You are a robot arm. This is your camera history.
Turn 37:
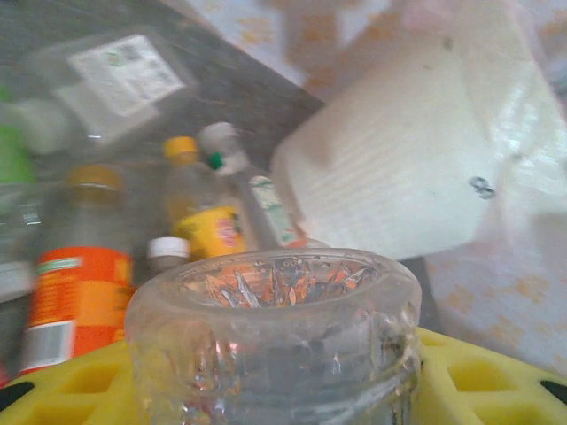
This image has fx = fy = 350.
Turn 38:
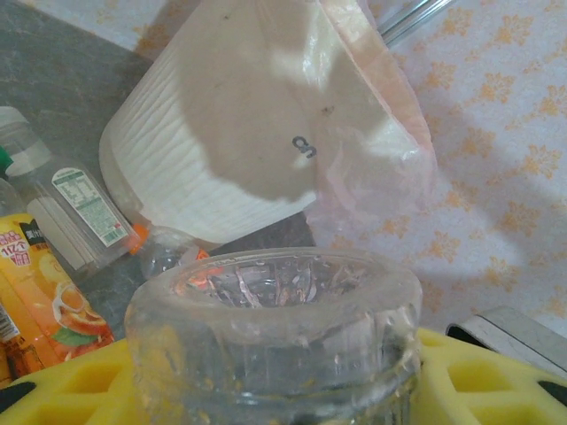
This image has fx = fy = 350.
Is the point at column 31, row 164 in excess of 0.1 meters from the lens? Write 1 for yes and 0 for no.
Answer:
1
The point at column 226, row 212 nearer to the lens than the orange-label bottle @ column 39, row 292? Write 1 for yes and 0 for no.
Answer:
0
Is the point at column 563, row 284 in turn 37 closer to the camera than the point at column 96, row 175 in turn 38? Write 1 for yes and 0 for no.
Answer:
0
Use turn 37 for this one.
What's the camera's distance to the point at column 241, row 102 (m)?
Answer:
0.485 meters
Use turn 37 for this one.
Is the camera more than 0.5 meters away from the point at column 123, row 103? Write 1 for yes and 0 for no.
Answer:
0
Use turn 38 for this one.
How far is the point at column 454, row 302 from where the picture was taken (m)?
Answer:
0.597 meters
